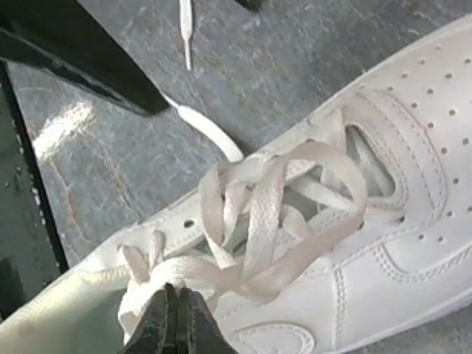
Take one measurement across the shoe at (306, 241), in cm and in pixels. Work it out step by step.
Actual span ≈ 9.0 cm
Opposite edges: (253, 155), (369, 343)
Span in the image = √((369 − 253)² + (343 − 155)²) = 221 px
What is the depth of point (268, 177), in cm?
19.7
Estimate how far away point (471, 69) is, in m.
0.20
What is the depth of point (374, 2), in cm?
27.7
